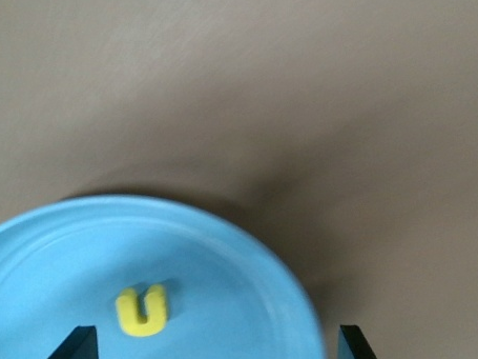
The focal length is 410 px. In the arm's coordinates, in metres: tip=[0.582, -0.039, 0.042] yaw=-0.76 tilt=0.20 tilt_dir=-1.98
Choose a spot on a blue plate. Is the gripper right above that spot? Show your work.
Blue plate: at (252, 272)
Spot straight below the gripper: (218, 284)
Error right in the picture ≈ 0.017 m
Error up in the picture ≈ 0.008 m
Picture right, in the arm's axes = (cos(yaw), sin(yaw)) = (cos(-0.76), sin(-0.76)) = (0.725, -0.689)
Picture up, in the arm's axes = (-sin(yaw), cos(yaw)) = (0.689, 0.725)
Move = error right * picture right + error up * picture up = 0.017 * (0.725, -0.689) + 0.008 * (0.689, 0.725) = (0.018, -0.006) m
New position = tip + move = (0.582, -0.039) + (0.018, -0.006) = (0.600, -0.045) m
Length of the move = sqrt(0.018^2 + (-0.006)^2) = 0.019 m
Lined up (within 0.02 m)? 0.019 < 0.02, so yes
